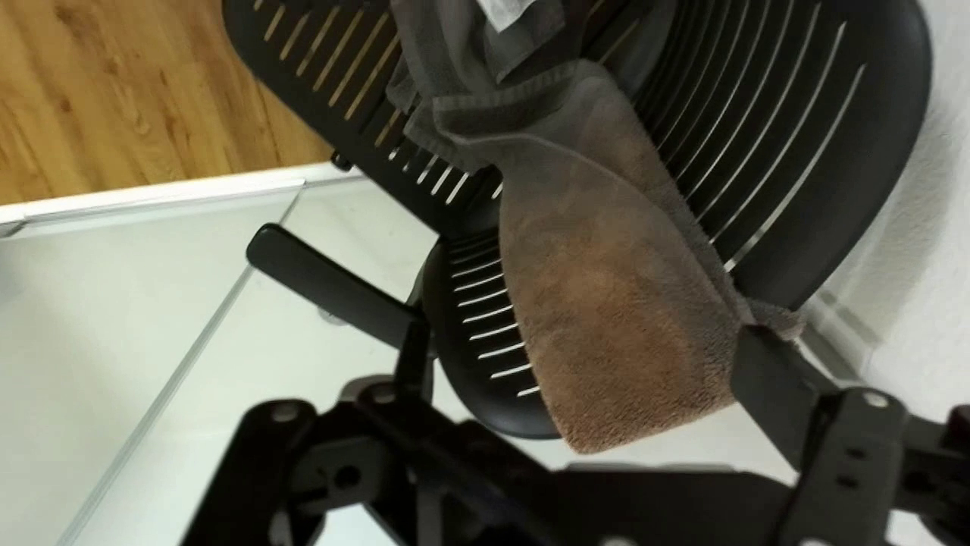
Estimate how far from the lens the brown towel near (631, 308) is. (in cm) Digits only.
47.5

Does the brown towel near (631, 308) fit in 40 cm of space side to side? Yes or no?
Yes.

